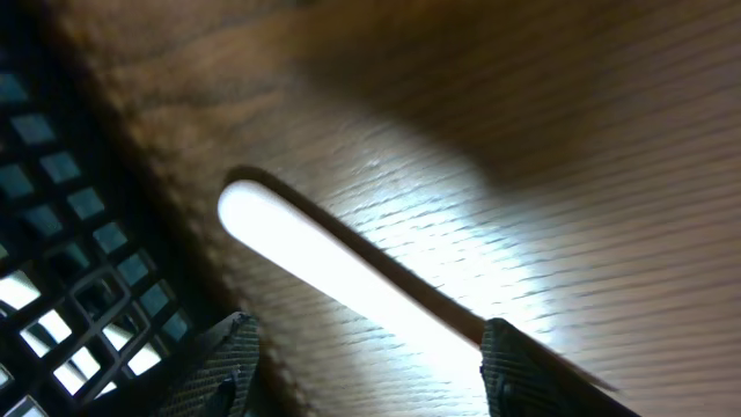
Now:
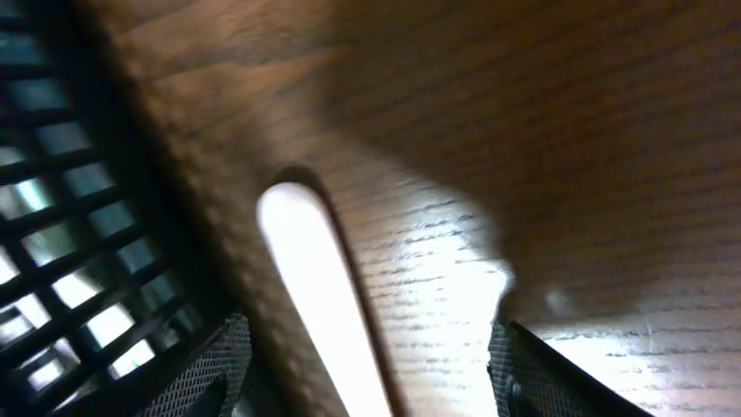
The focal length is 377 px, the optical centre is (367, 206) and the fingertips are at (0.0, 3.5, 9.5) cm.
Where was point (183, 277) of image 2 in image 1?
[169, 285]
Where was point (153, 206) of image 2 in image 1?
[141, 223]
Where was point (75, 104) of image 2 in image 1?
[64, 136]
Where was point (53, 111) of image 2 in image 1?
[48, 144]
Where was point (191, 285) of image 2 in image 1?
[177, 291]
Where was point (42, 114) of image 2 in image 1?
[40, 148]
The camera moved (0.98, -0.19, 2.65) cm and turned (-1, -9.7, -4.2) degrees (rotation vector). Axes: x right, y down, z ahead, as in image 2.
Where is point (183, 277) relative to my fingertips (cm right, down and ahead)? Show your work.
Same point in image 1: (169, 285)
Lens distortion: small
Corrected for the turn = (169, 285) rotated by (1, 9.7, 4.2) degrees = (240, 261)
Shift in x = 240 − 183 = 57 px
Pixels from centre = 240 − 367 = -127 px
Depth = (focal length × move right − pixels from centre × move ahead) ÷ shift = (377 × 0.98 − (-127) × 2.65) ÷ 57 = (369.46 − (-336.55)) ÷ 57 = 706.01 ÷ 57 = 12.4 cm
Right of the camera = (x − centre x) × depth ÷ focal length = (183 − 367) × 12.4 ÷ 377 = -6.1 cm
Down from the camera = (y − centre y) × depth ÷ focal length = (277 − 206) × 12.4 ÷ 377 = 2.3 cm
Offset = (right, down, depth) − fingertips = (-6.1, 2.3, 12.4) − (0.0, 3.5, 9.5) = (-6.1, -1.2, 2.9) cm
Between the fingers? no
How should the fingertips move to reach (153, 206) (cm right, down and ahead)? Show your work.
Same point in image 1: (141, 223)
Lens distortion: small
Corrected for the turn = (141, 223) rotated by (1, 9.7, 4.2) degrees = (220, 202)
Shift in x = 220 − 153 = 67 px
Pixels from centre = 220 − 367 = -147 px
Depth = (focal length × move right − pixels from centre × move ahead) ÷ shift = (377 × 0.98 − (-147) × 2.65) ÷ 67 = (369.46 − (-389.55)) ÷ 67 = 759.01 ÷ 67 = 11.3 cm
Right of the camera = (x − centre x) × depth ÷ focal length = (153 − 367) × 11.3 ÷ 377 = -6.4 cm
Down from the camera = (y − centre y) × depth ÷ focal length = (206 − 206) × 11.3 ÷ 377 = 0.0 cm
Offset = (right, down, depth) − fingertips = (-6.4, 0.0, 11.3) − (0.0, 3.5, 9.5) = (-6.4, -3.5, 1.8) cm
Between the fingers? no
